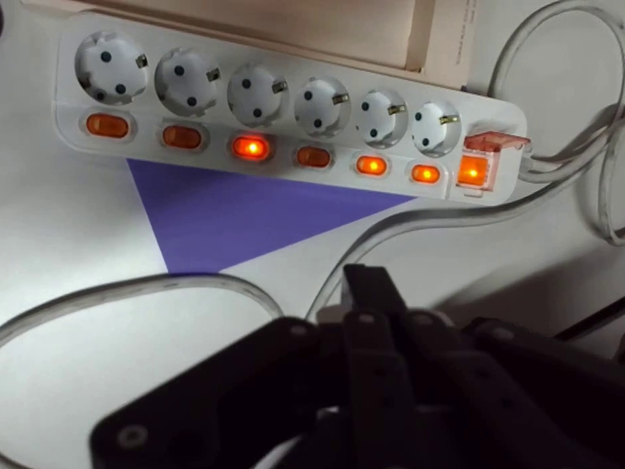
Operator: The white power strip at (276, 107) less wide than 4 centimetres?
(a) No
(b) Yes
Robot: a
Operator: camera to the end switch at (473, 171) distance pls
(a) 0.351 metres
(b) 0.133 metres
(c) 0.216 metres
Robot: a
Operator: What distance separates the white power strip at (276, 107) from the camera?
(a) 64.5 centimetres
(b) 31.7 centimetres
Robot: b
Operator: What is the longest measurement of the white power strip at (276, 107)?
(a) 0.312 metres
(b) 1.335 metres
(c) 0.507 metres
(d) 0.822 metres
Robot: a
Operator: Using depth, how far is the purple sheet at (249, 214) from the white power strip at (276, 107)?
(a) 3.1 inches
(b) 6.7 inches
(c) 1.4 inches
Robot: a
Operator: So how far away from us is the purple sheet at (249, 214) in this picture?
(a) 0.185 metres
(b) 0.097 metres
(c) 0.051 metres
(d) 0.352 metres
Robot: d
